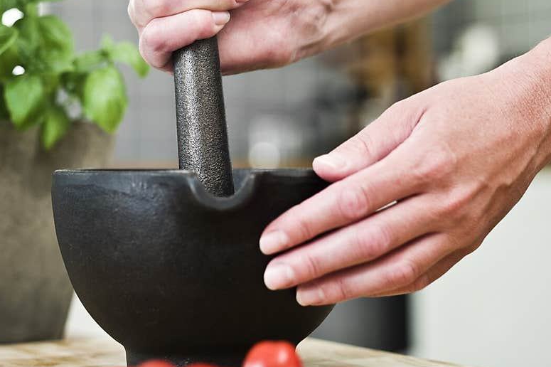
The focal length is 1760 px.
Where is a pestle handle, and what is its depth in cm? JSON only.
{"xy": [202, 116], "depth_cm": 92.7}
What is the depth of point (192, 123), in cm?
92.8
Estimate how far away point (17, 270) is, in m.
1.051
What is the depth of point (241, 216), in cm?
83.9
